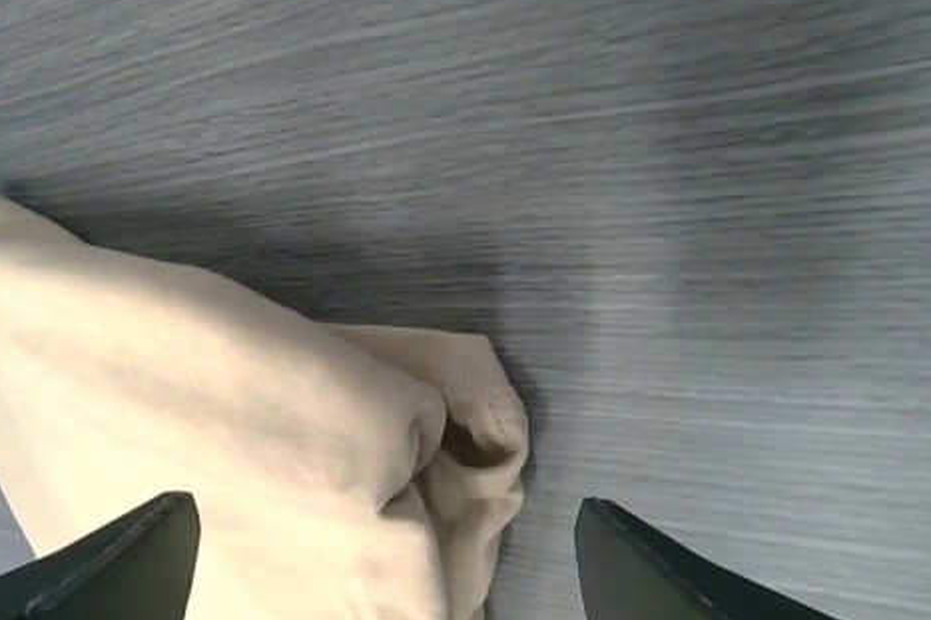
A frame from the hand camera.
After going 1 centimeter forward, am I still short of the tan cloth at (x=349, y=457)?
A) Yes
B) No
A

